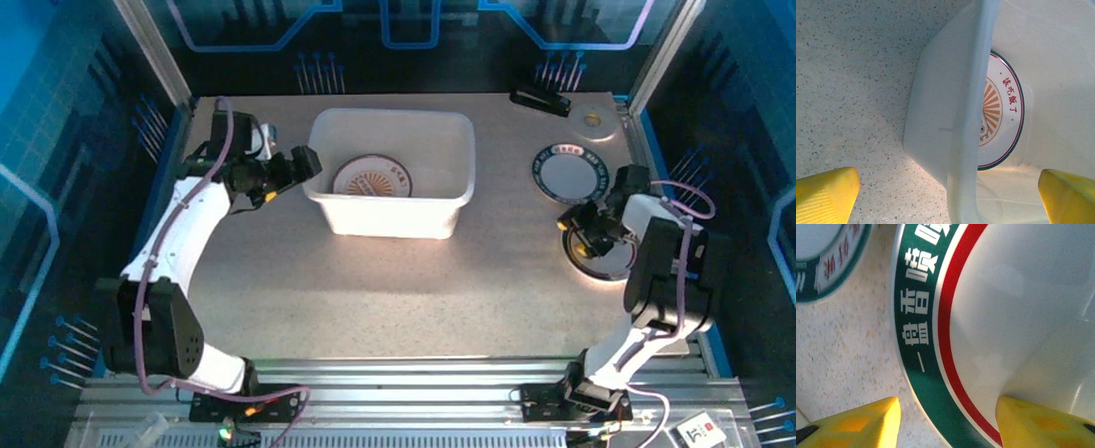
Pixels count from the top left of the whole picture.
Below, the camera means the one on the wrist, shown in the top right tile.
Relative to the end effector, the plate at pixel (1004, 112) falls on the right.
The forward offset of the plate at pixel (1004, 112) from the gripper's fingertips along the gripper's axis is 21.2 cm.
